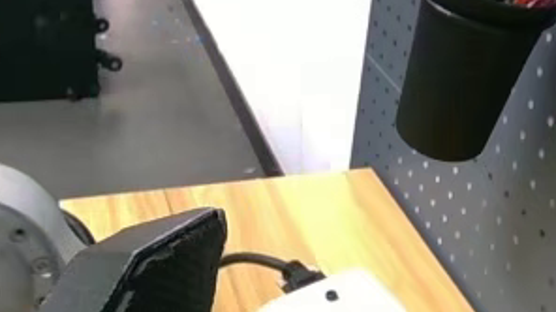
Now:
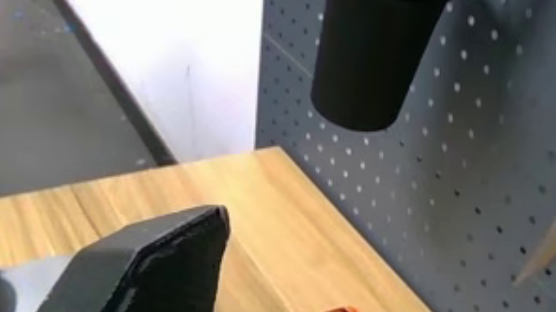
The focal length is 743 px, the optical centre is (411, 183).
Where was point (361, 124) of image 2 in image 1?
[444, 153]
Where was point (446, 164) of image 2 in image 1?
[533, 202]
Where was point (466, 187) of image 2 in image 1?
[553, 228]
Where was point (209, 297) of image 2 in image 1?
on the gripper
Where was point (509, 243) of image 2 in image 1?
out of view
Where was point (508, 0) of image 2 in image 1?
out of view
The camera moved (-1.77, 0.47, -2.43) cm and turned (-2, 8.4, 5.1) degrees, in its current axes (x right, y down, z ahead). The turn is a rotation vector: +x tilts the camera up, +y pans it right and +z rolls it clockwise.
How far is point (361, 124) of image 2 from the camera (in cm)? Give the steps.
In image 1: (444, 153)
Lens distortion: small
With the camera's turn undone = (444, 153) rotated by (2, -8.4, -5.1) degrees = (331, 129)
Disparity in x = 331 − 361 = -30 px
Pixels from centre = 331 − 411 = -80 px
Depth = (focal length × move right − pixels from centre × move ahead) / disparity = (743 × (-1.77) − (-80) × (-2.43)) / (-30) = (-1315.11 − 194.4) / (-30) = -1509.51 / (-30) = 50.3 cm
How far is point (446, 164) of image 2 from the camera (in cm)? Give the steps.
In image 1: (533, 202)
Lens distortion: small
With the camera's turn undone = (533, 202) rotated by (2, -8.4, -5.1) degrees = (423, 170)
Disparity in x = 423 − 446 = -23 px
Pixels from centre = 423 − 411 = 12 px
Depth = (focal length × move right − pixels from centre × move ahead) / disparity = (743 × (-1.77) − 12 × (-2.43)) / (-23) = (-1315.11 − (-29.16)) / (-23) = -1285.95 / (-23) = 55.9 cm
